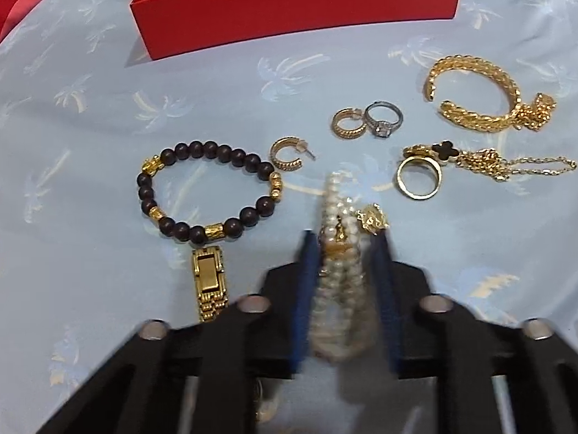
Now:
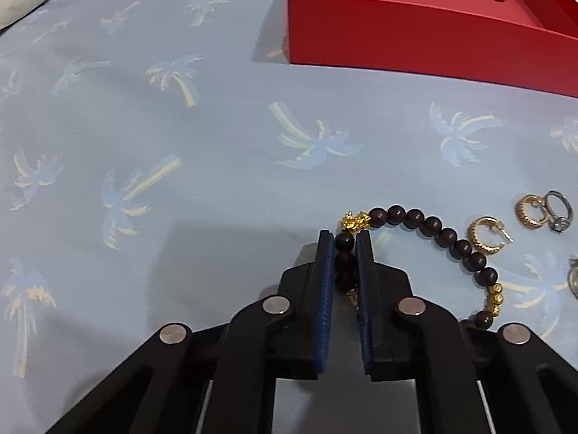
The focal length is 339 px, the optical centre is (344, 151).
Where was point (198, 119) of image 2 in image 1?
[84, 119]
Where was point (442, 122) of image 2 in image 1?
[268, 70]
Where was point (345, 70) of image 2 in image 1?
[192, 53]
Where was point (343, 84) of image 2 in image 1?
[189, 64]
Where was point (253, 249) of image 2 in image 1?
[111, 197]
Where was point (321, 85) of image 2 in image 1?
[172, 69]
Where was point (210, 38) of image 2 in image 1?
[99, 59]
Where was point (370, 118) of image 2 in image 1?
[205, 83]
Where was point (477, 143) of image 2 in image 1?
[298, 79]
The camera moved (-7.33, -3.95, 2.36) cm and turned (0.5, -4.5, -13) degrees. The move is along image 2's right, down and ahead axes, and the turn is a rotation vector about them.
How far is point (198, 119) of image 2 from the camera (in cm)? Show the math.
Same point in image 1: (84, 119)
Lens distortion: too large to triangulate
Depth ≈ 16.7 cm
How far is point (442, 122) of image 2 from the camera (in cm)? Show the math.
Same point in image 1: (268, 70)
Lens distortion: small
Without the rotation = (268, 70) rotated by (-0.5, 4.5, 13) degrees = (315, 62)
Shift in x = 315 − 442 = -127 px
Pixels from centre = 315 − 344 = -29 px
Depth = (focal length × move right − pixels from centre × move ahead) / shift = (339 × (-7.33) − (-29) × 2.36) / (-127) = (-2484.87 − (-68.44)) / (-127) = -2416.43 / (-127) = 19.0 cm
